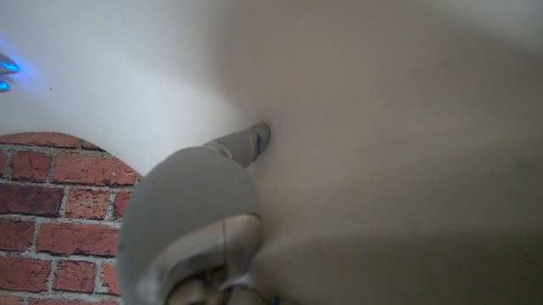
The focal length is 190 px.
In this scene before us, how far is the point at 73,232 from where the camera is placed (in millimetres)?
397

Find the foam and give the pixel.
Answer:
(383,127)

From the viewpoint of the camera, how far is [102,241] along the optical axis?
0.397 metres

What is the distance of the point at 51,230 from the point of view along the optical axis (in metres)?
0.397

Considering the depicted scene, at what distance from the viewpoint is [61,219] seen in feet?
1.313

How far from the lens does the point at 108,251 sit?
39.4 centimetres

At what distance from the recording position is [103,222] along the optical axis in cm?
40.1

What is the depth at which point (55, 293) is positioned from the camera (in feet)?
1.255

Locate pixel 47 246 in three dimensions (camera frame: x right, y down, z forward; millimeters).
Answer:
(-457, 171, 393)

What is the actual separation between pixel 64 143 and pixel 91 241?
0.210m

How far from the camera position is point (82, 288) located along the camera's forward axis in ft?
1.263

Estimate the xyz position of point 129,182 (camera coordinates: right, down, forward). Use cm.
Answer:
(-30.1, 5.1, 41.3)

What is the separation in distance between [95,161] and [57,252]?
0.605ft

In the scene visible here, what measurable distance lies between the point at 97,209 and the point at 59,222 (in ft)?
0.261
